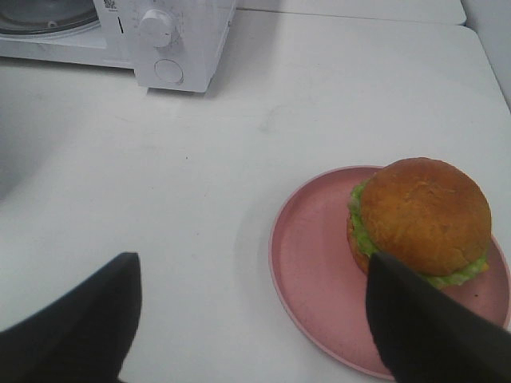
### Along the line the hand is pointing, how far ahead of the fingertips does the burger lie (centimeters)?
17 cm or so.

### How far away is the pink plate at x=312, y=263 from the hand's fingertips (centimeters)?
Looks like 26 cm.

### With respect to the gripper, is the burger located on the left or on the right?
The answer is right.

